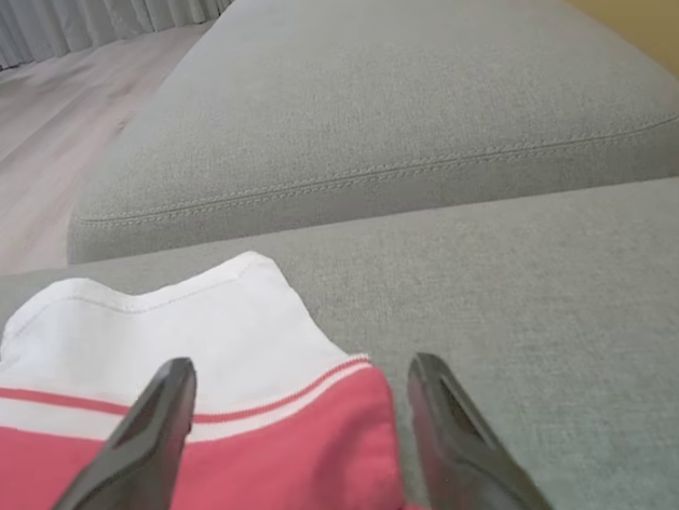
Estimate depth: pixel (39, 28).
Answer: 330.2 centimetres.
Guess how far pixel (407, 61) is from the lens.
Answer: 52.0 centimetres.
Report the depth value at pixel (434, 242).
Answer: 25.1 centimetres.
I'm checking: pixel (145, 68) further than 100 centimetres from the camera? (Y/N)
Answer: Y.
